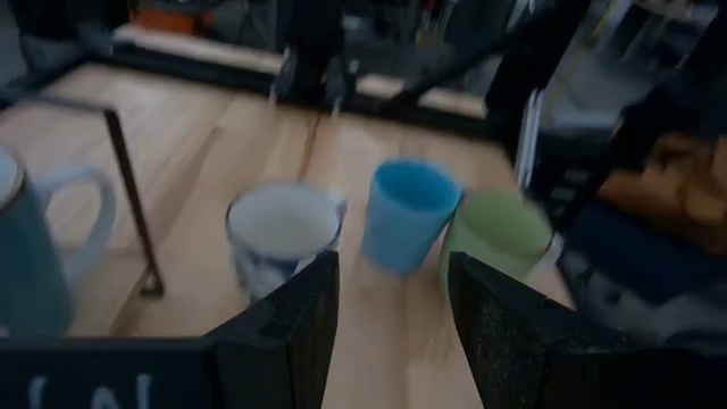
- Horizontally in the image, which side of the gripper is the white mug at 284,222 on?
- left
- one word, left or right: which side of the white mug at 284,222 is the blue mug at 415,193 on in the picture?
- right
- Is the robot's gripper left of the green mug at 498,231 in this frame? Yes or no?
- yes
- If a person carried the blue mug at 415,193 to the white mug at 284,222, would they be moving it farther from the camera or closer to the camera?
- closer
